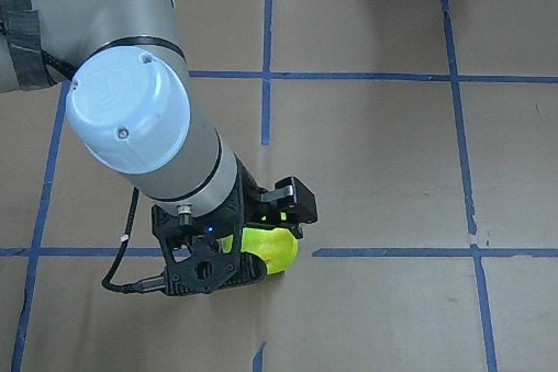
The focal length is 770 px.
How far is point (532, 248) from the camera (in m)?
0.871
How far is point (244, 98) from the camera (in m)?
0.948
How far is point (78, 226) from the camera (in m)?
0.863
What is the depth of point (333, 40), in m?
1.000
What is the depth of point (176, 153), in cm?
53.0
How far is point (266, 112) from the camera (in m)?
0.943
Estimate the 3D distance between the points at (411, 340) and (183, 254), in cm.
26.4
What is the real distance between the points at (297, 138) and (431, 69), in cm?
20.1
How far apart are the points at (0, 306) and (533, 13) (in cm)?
75.3
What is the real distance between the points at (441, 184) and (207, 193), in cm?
38.8
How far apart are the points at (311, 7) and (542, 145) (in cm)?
35.2
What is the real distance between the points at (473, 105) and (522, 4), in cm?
18.7
